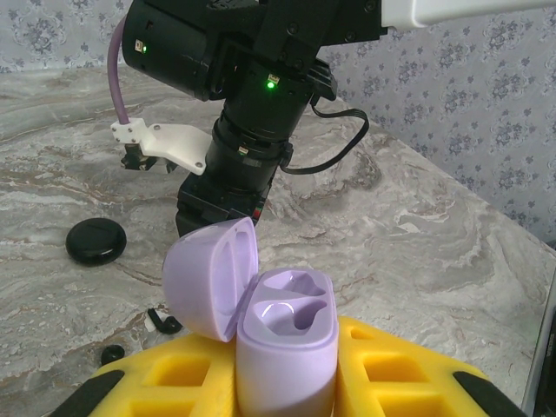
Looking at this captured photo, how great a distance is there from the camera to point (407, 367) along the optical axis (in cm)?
6.7

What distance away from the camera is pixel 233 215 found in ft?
0.868

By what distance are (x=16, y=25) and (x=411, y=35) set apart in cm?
67.0

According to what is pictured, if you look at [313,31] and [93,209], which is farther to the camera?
[93,209]

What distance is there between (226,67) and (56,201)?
0.779ft

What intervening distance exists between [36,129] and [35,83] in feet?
0.339

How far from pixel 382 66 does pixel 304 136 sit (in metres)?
0.310

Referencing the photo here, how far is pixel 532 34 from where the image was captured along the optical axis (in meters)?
0.564

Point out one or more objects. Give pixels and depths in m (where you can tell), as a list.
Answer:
- glossy black round puck [95, 241]: 0.302 m
- smooth lilac charging case [286, 334]

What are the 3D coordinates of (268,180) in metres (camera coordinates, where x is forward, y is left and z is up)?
(0.285, 0.011, 0.024)

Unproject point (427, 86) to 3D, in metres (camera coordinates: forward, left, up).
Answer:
(0.699, -0.300, 0.253)

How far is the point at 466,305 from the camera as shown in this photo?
0.418 metres

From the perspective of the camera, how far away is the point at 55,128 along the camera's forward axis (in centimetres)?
41.1

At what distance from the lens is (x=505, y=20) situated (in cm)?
57.9

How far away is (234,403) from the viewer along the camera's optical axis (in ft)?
0.209

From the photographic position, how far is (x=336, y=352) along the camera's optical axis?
0.065m

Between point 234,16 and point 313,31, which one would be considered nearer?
point 313,31

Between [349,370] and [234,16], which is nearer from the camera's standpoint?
[349,370]
